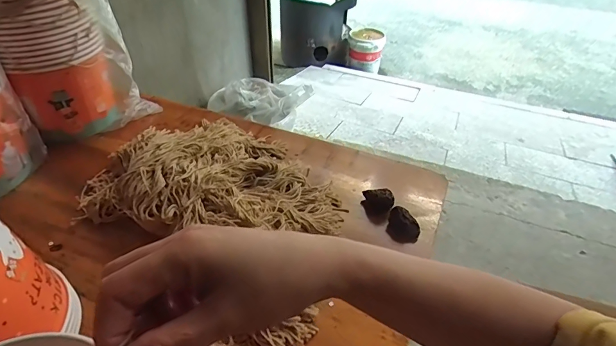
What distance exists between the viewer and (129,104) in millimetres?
649

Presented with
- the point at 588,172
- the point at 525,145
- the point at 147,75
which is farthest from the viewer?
the point at 525,145

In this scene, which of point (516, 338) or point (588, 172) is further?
point (588, 172)

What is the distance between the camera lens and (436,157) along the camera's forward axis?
1953mm

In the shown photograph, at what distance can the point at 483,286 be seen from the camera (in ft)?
0.92

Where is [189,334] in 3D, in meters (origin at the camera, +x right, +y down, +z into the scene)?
(-0.057, 0.078, 0.185)

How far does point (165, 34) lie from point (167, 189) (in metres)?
0.84

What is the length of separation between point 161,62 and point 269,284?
3.561ft

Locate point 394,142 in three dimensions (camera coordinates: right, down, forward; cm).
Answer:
(46.0, -16.1, 202.8)

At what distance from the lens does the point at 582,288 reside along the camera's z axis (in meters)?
1.26

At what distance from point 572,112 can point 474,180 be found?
1.32 metres

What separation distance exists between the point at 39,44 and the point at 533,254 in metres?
1.51

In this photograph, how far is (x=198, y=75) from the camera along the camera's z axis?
1330mm

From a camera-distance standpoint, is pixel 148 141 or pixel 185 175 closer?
pixel 185 175

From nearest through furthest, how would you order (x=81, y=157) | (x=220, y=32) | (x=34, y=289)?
1. (x=34, y=289)
2. (x=81, y=157)
3. (x=220, y=32)

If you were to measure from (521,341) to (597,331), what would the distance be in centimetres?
4.5

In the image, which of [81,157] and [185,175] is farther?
[81,157]

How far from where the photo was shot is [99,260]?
45.5 cm

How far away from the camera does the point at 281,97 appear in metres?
1.34

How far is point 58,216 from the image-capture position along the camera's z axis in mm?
501

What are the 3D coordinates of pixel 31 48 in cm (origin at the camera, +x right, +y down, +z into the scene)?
(-37.4, -16.8, 51.7)

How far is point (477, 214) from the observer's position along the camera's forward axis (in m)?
1.45

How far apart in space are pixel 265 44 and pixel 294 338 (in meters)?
1.38
